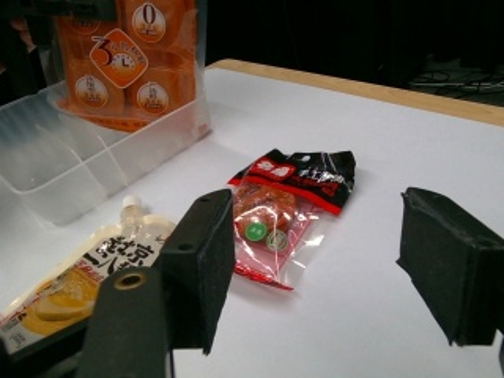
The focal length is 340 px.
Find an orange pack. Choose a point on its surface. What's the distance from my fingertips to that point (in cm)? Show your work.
Where the fingertips would meet: pixel (316, 209), depth ≈ 11.2 cm
Orange pack: pixel (131, 66), depth ≈ 37.2 cm
Forward = object depth - fingertip depth = 37.2 - 11.2 = 26.0 cm
Right of the fingertips ≈ -18.1 cm
Down from the fingertips ≈ -14.0 cm
Total distance = sqrt(forward^2 + right^2 + down^2) = sqrt(26.0^2 + (-18.1)^2 + (-14.0)^2) = 34.6 cm
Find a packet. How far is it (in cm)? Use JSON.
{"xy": [293, 188], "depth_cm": 29.8}
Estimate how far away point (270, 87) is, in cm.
52.1
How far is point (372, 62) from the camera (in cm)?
163.4
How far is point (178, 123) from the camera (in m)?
0.40
